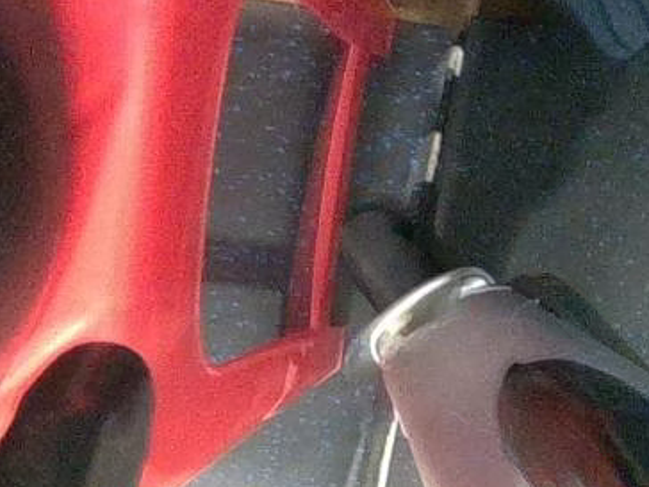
Tell me which of point (453,314) and point (576,31) sits nearer to the lens. Reply in plain English.
That's point (453,314).
Could you figure out which of point (120,316) and point (608,200) is farther away? Reply in plain English.
Point (608,200) is the more distant one.
what is distance of point (345,63) to the camera
Report lengths in cm. Reply in plain English.
It's roughly 55.9 cm from the lens.
Point (120,316) to point (576,31), how far? Report lengths in cm. Reply in plain English.
Just about 52.5 cm.
closer one? point (553,416) / point (300,145)
Reply in plain English.
Point (553,416) is closest.
how far is it point (300,145) to point (453,314)
Report lengths in cm. Reply in plain English.
I'd say 33.6 cm.
